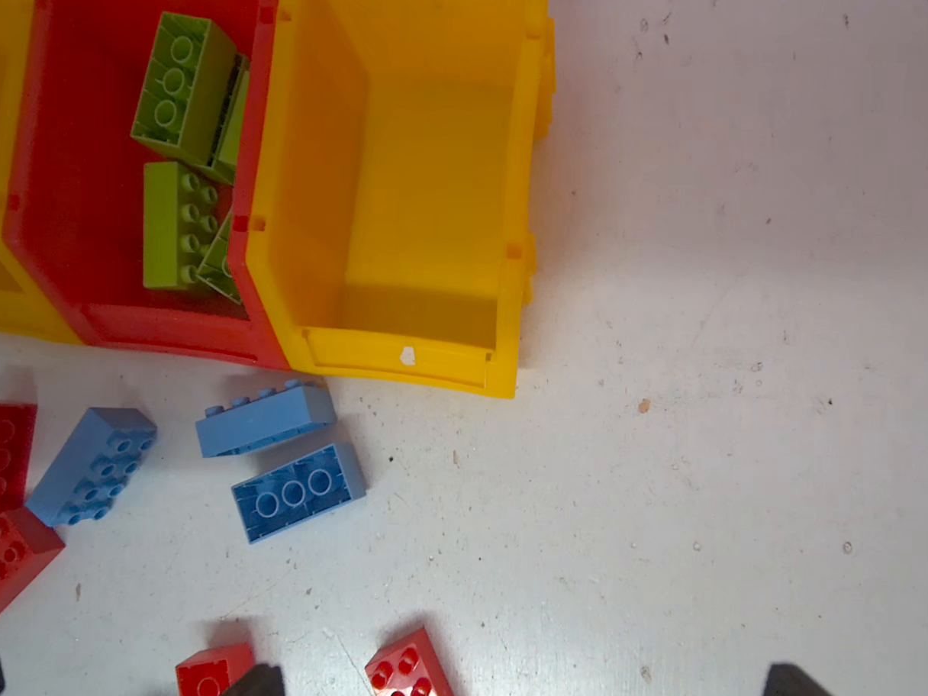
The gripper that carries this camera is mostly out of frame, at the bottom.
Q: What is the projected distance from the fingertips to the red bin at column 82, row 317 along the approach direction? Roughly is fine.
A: 20 centimeters.
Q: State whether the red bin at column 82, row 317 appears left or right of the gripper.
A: Left.
